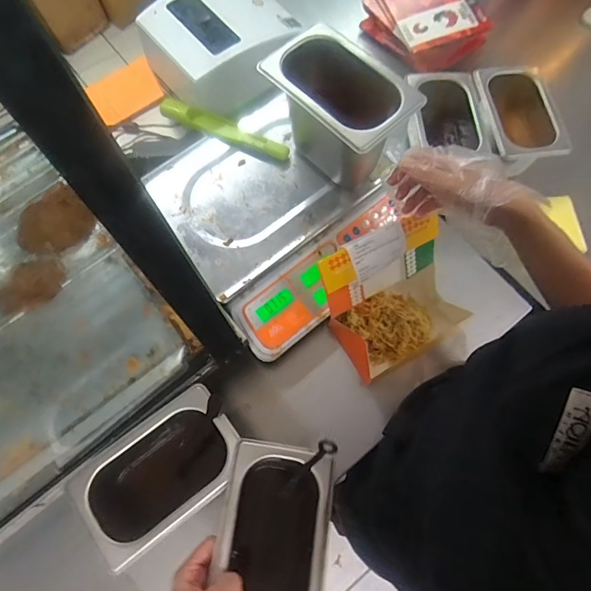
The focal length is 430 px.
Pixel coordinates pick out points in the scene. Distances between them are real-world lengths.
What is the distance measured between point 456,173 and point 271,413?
417 mm

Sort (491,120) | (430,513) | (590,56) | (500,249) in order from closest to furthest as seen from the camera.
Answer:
(430,513) < (500,249) < (491,120) < (590,56)

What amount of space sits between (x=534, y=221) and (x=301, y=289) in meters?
0.30

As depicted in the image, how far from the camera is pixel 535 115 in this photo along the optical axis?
30.52 inches

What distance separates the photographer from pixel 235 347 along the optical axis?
51.8cm

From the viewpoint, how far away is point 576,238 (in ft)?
2.26

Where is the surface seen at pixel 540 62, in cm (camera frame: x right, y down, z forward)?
(61.0, -58.0, 107.3)

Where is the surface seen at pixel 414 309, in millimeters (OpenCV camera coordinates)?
(176, 21, 639)

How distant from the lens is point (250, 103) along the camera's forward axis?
0.68 meters

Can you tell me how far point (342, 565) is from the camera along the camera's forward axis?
52.22 inches

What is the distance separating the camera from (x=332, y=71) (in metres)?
0.57

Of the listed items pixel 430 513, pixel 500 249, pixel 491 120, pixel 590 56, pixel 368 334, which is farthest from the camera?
pixel 590 56

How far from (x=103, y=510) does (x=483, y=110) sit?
79.5cm

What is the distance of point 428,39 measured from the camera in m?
0.80

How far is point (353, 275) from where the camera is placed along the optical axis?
0.56 meters

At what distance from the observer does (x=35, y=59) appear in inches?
8.59

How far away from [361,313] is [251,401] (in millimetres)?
209

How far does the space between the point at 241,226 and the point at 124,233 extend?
29.9 cm

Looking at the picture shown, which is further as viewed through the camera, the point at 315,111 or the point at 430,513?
the point at 315,111

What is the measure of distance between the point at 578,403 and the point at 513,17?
1.13 meters

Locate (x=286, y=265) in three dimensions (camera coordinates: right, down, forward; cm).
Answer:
(-1.2, -4.1, 59.0)

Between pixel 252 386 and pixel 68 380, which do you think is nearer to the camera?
pixel 68 380

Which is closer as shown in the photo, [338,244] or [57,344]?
[57,344]
